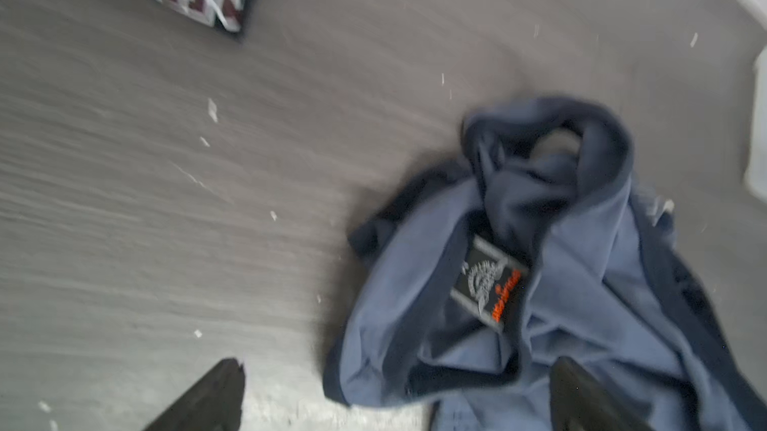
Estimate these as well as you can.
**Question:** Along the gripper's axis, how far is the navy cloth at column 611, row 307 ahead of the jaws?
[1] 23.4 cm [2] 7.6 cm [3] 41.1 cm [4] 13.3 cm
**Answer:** 2

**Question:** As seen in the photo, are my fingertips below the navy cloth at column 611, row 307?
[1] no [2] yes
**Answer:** 2

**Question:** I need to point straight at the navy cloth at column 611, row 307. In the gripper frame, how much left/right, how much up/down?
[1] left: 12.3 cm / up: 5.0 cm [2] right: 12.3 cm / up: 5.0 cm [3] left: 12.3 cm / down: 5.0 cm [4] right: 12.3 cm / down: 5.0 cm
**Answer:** 4

